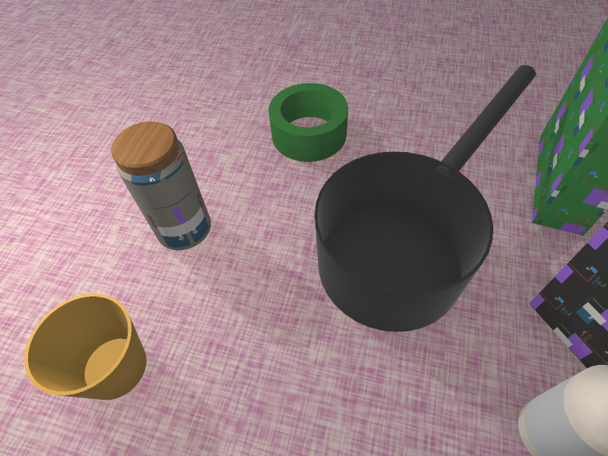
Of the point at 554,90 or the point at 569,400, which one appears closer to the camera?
the point at 569,400

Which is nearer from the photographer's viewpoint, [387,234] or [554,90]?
[387,234]

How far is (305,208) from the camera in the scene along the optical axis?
0.537m

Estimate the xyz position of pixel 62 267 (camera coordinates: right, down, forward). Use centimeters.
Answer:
(-28.7, 4.7, 50.0)

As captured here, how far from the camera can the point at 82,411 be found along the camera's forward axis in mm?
407

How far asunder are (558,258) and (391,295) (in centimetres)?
24.5

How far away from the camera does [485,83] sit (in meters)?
0.664

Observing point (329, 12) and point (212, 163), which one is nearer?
point (212, 163)

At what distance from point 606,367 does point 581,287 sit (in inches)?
3.55

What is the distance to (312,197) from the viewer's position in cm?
54.7

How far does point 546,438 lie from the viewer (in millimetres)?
340

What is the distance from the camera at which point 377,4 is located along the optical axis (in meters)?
0.808

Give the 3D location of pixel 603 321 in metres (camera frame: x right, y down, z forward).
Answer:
(0.263, 0.082, 0.370)

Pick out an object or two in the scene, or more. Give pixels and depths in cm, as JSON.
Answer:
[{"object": "pot", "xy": [407, 228], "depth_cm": 50.9}, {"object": "cup", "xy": [86, 349], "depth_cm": 42.7}, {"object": "jar", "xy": [162, 184], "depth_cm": 40.8}]

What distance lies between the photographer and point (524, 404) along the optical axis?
1.299 ft

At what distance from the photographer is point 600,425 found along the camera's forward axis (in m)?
0.284

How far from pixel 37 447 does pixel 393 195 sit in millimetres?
446

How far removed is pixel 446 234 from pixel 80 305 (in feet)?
1.310
